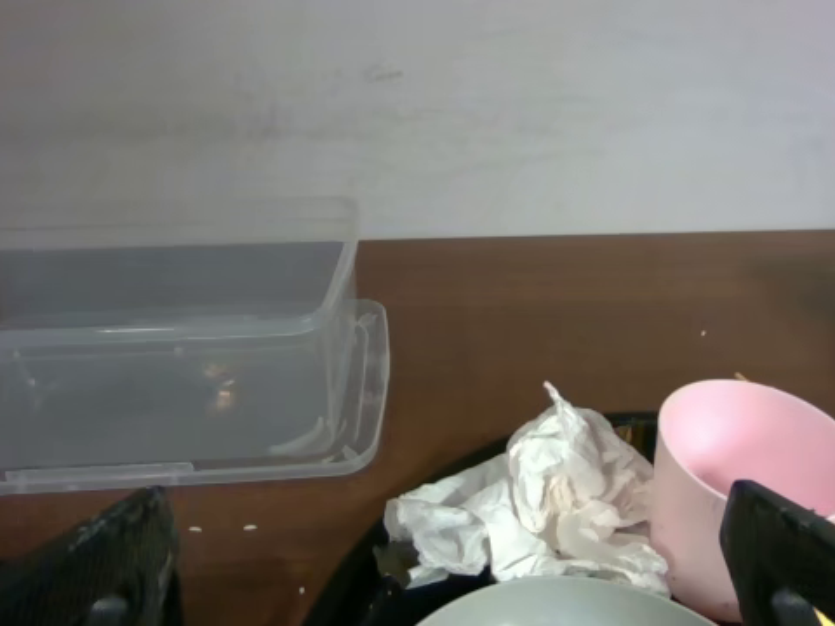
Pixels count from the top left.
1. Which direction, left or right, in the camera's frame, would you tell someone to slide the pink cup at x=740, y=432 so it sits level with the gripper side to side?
left
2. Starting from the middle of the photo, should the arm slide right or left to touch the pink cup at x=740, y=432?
right
